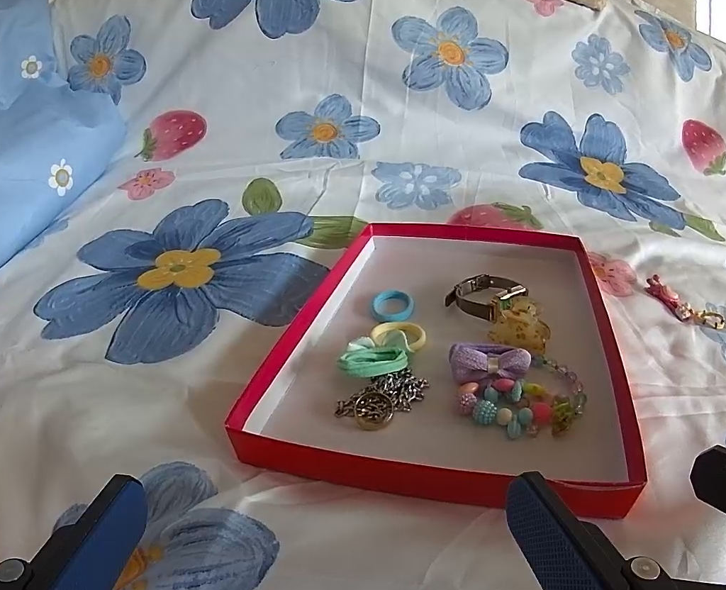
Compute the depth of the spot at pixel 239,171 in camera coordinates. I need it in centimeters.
That's 56.3 centimeters.
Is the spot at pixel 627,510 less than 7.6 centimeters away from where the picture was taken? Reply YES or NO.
NO
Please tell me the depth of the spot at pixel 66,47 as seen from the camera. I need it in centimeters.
Depth: 55.9 centimeters.
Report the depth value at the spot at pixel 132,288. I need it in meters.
0.366 meters.
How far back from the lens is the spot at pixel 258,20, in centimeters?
Around 55.4 centimeters.
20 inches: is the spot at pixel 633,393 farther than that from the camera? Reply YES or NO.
NO
